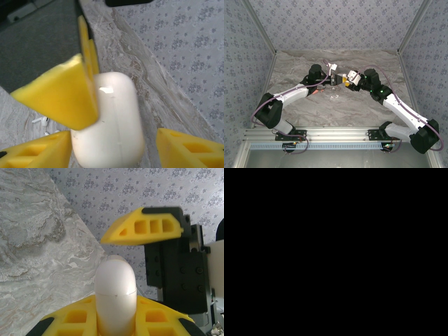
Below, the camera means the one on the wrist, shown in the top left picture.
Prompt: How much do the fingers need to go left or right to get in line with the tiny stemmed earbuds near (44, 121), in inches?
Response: left 5.8 in

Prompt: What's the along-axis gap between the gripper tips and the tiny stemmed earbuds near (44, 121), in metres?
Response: 0.155 m

